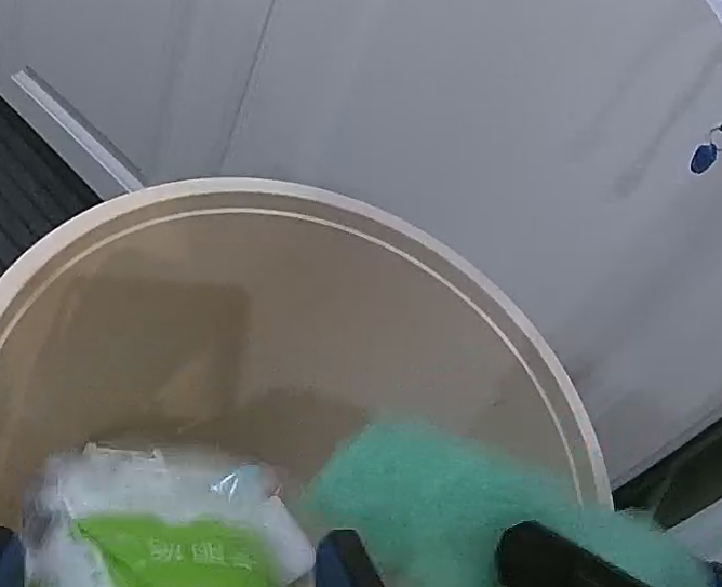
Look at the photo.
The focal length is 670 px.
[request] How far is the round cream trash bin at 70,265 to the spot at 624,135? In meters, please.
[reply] About 0.320 meters.
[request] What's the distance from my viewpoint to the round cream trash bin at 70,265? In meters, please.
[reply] Its depth is about 0.239 meters.
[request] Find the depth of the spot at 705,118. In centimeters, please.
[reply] It's about 34.0 centimeters away.
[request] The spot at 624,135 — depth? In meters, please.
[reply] Maybe 0.379 meters.
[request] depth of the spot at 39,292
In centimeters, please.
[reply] Roughly 22.4 centimeters.
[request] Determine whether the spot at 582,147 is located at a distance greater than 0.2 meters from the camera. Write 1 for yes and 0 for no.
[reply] 1
